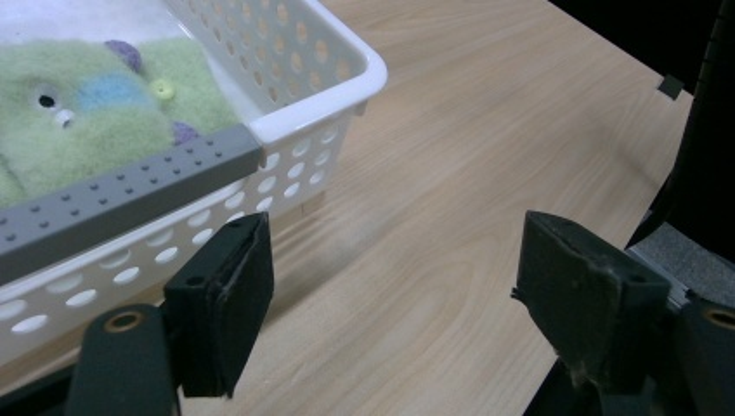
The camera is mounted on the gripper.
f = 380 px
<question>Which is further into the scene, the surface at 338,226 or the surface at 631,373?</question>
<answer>the surface at 338,226</answer>
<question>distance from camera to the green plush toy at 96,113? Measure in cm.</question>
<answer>14.0 cm</answer>
